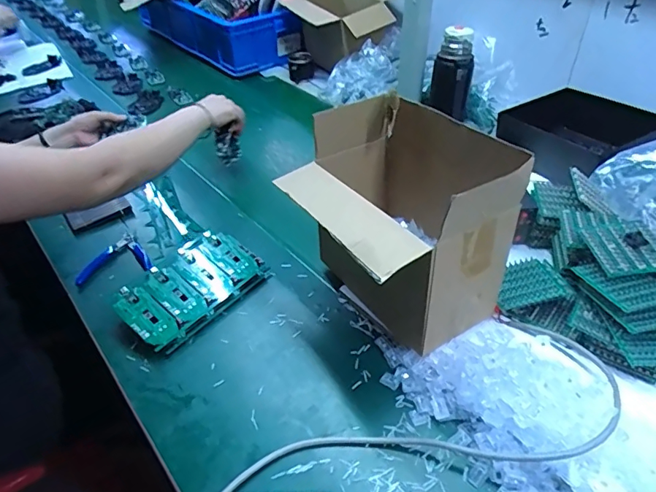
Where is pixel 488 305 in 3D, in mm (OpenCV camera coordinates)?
(199, 74, 600)

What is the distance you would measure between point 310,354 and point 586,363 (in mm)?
329

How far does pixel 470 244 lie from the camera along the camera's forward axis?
0.507m

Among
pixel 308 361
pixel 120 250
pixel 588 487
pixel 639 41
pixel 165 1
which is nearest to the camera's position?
pixel 588 487

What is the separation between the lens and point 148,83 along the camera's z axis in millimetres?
1293

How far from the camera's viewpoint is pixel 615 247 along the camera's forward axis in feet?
1.970

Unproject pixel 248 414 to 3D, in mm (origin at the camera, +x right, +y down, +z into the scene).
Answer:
(-89, 189, 542)

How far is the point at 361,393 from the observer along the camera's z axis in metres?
0.564

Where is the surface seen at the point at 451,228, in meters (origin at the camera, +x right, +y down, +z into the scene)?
(0.119, -0.017, 0.467)

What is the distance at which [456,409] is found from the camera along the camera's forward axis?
1.736ft

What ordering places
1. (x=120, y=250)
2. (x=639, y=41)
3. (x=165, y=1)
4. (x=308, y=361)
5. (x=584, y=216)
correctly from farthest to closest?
1. (x=165, y=1)
2. (x=639, y=41)
3. (x=120, y=250)
4. (x=584, y=216)
5. (x=308, y=361)

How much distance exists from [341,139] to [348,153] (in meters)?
0.024

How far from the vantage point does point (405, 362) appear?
580mm

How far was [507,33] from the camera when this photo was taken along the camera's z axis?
1.039 metres

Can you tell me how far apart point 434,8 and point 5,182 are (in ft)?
2.532

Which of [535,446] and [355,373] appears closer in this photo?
[535,446]

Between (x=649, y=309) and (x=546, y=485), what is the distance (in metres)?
0.233

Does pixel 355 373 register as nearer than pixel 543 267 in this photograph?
Yes

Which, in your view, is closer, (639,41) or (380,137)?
(380,137)

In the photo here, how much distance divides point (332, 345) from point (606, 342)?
32.2cm

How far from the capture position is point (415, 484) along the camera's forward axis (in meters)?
0.482

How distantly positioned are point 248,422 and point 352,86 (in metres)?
0.817

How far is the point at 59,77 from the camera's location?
3.893 feet
